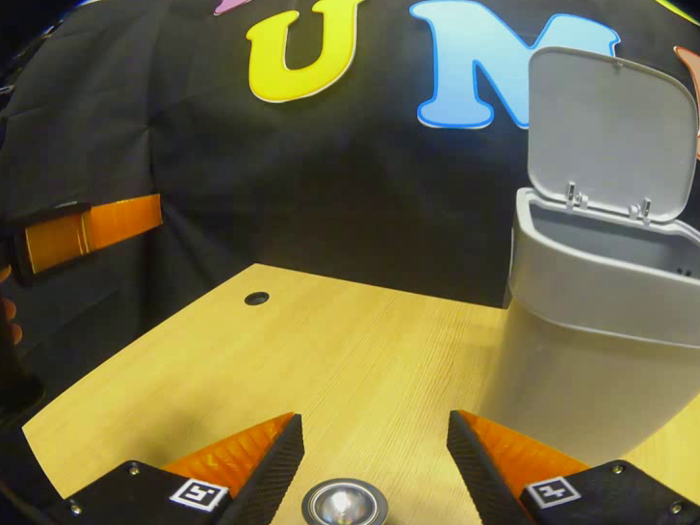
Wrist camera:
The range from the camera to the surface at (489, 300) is 51.5cm.
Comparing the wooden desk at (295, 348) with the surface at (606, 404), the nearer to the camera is the surface at (606, 404).
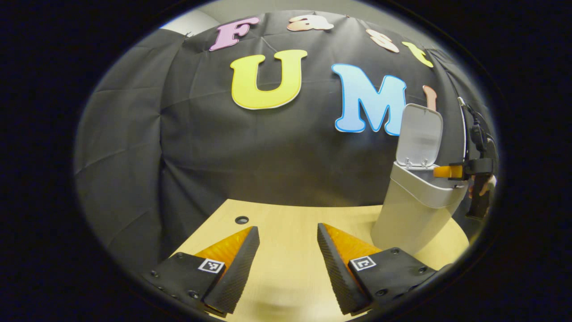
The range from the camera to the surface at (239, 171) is 60.5cm.
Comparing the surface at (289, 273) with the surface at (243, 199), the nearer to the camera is the surface at (289, 273).
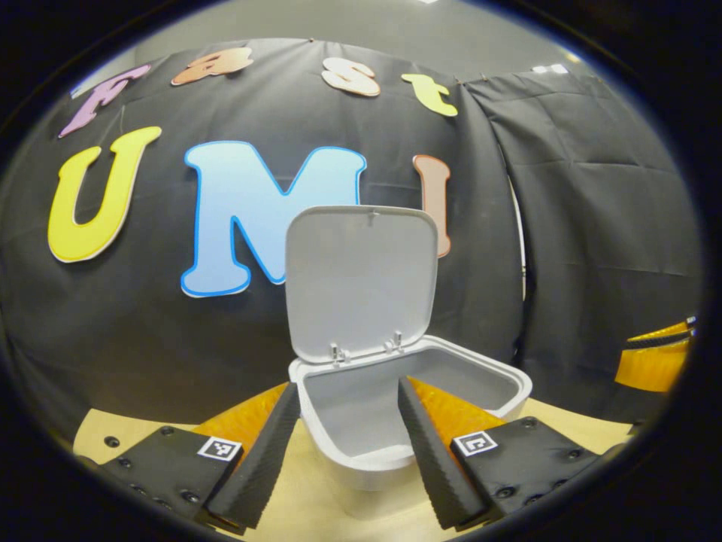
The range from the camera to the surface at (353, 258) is 29.2cm.
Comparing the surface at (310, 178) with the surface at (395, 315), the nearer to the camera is the surface at (395, 315).
